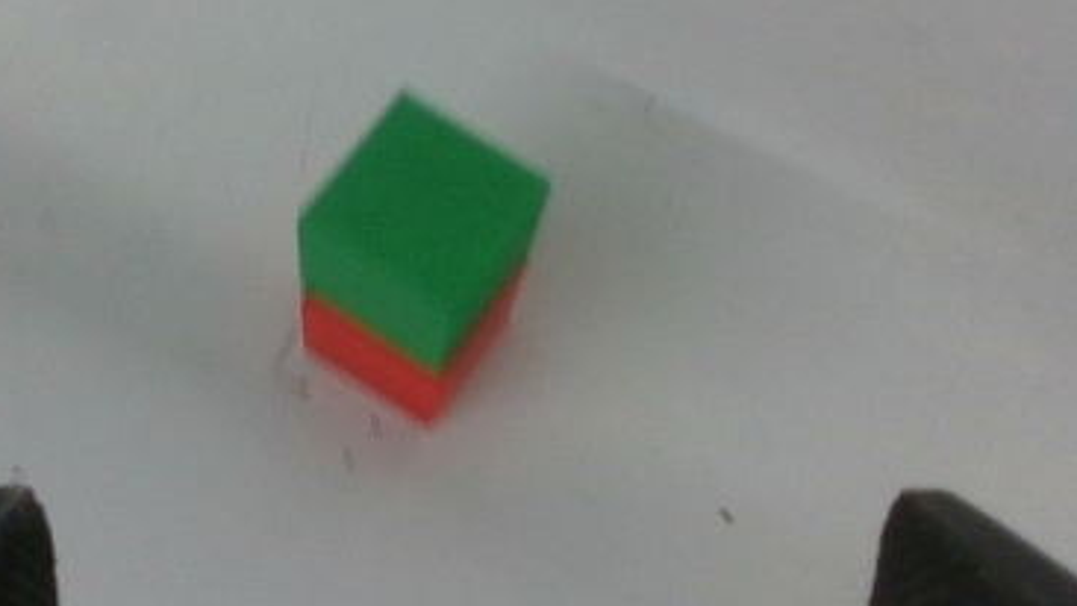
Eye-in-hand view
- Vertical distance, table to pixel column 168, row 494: 0.0 inches
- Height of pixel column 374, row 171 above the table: 4.2 inches
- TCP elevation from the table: 11.6 inches
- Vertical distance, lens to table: 16.4 inches
